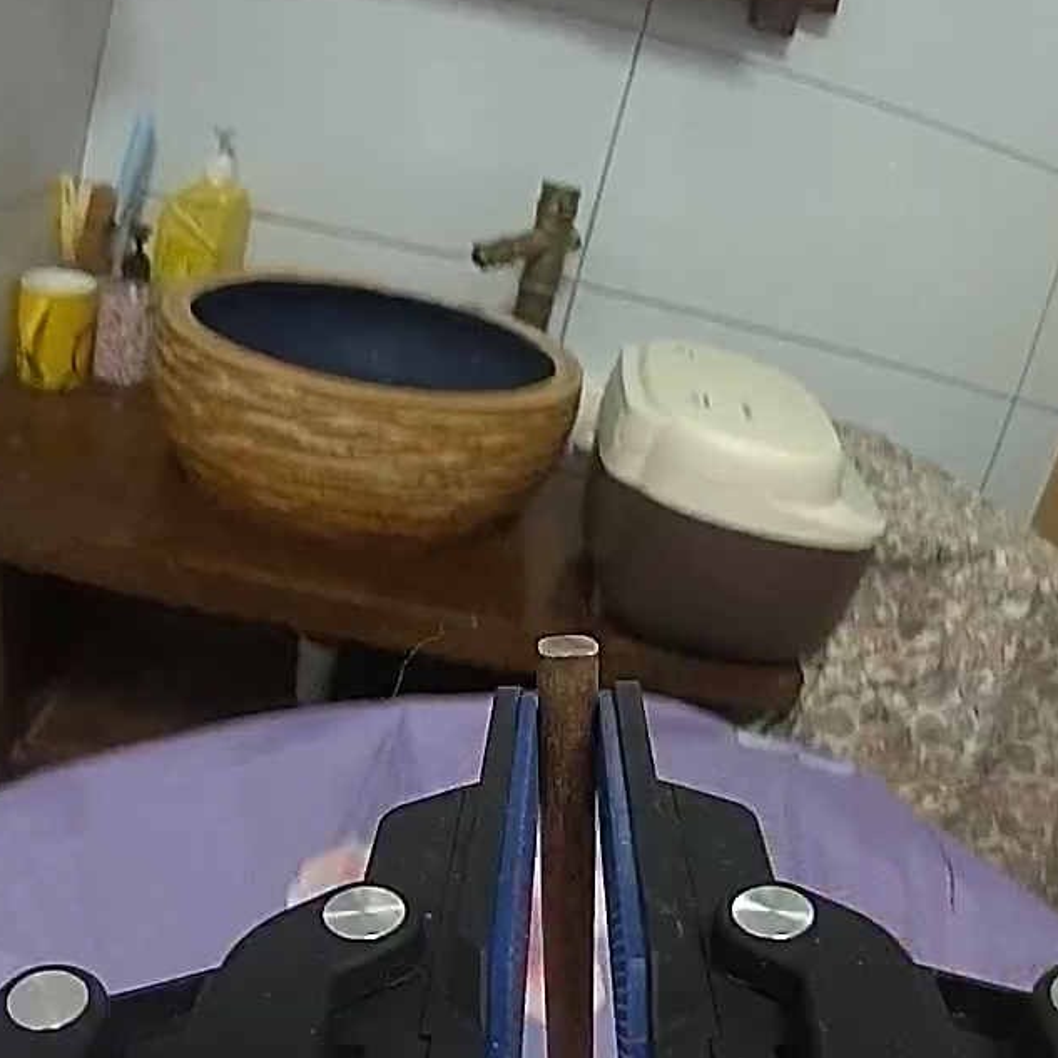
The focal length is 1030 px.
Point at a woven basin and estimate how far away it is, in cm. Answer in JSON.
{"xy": [328, 408], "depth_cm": 73.5}
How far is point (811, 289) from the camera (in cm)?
118.5
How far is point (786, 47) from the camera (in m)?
1.080
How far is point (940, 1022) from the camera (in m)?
0.060
